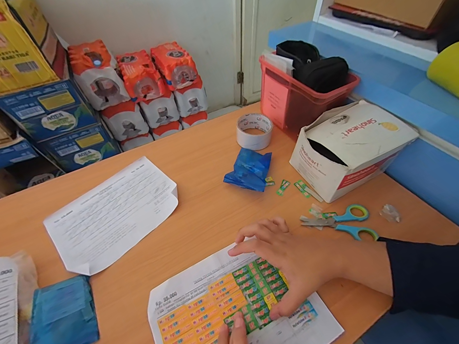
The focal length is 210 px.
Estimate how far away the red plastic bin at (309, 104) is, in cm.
46.7
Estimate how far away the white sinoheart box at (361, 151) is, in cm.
39.0
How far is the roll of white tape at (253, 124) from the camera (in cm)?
47.4
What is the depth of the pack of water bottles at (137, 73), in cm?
116.6
